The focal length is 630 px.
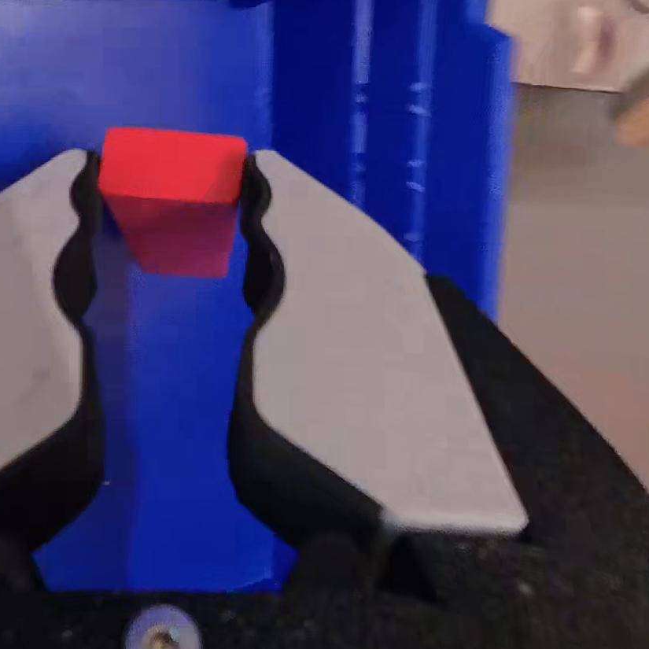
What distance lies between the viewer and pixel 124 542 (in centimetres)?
27.4

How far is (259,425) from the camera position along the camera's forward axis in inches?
2.92

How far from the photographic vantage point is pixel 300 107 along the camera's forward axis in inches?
9.19

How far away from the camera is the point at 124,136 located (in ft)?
0.402

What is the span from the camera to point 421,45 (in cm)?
18.9

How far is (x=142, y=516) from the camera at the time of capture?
0.275 meters

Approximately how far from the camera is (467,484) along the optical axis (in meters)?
0.074

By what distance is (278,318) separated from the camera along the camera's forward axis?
8.7 cm
